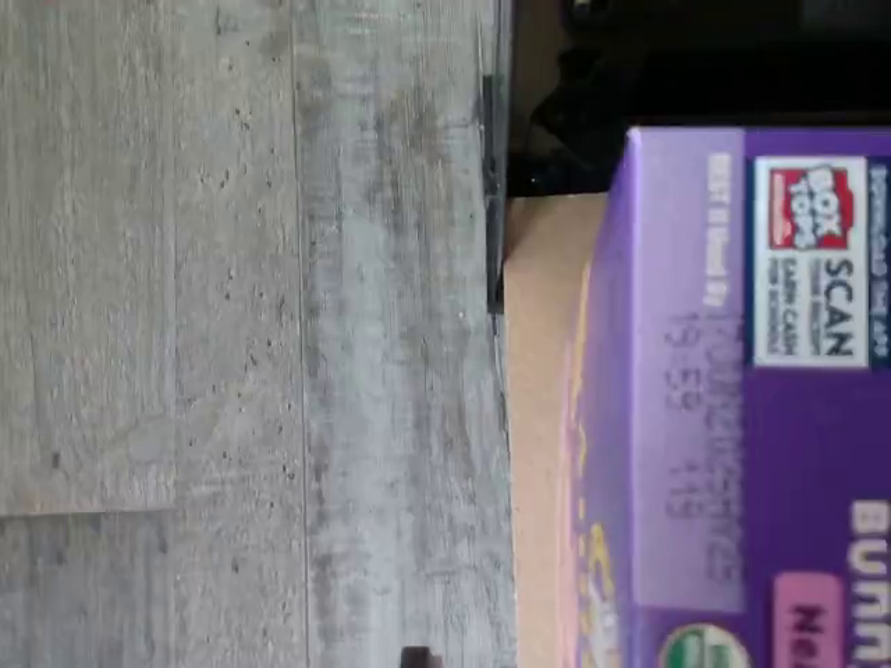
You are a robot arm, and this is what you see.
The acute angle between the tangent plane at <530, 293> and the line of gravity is 84°.
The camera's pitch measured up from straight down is 8°.
